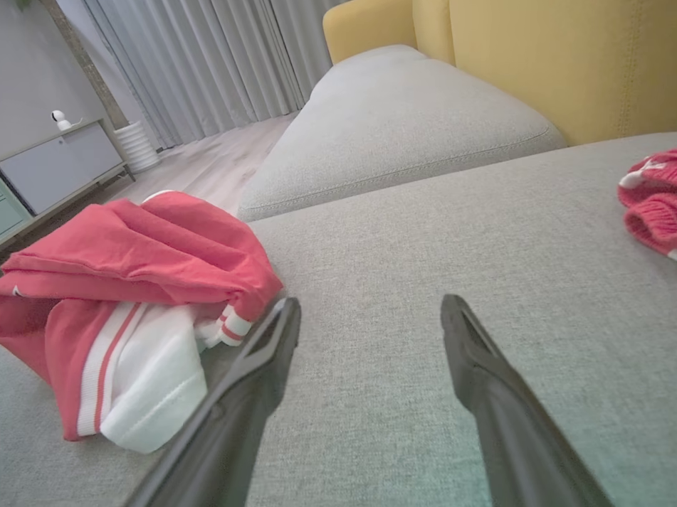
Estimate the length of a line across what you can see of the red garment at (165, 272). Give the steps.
Physical size ~ 16.8 cm
Endpoints: (21, 359), (246, 225)
Size in pixels = sqrt((246 - 21)**2 + (359 - 225)**2) = 262 px
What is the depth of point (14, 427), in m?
0.213
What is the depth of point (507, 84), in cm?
79.9
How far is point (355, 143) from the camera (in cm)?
60.0
